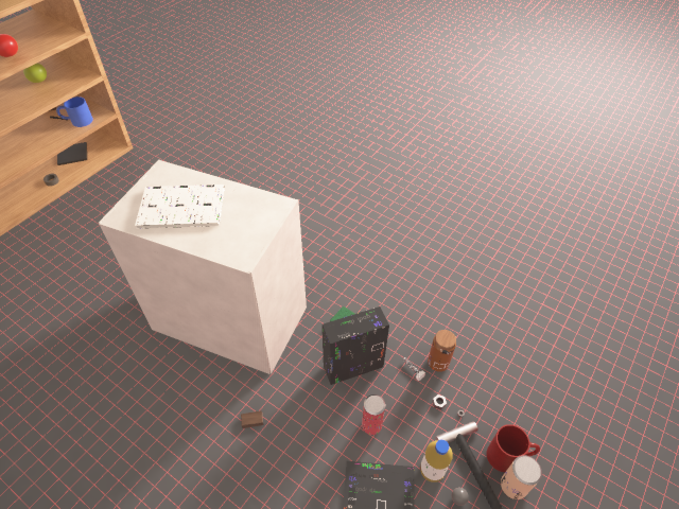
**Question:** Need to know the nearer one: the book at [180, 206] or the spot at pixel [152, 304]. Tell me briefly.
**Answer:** Going with the book at [180, 206].

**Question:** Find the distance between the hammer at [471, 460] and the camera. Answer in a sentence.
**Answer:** I'd say 4.3ft.

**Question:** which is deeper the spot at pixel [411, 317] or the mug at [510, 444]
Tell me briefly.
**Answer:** the spot at pixel [411, 317]

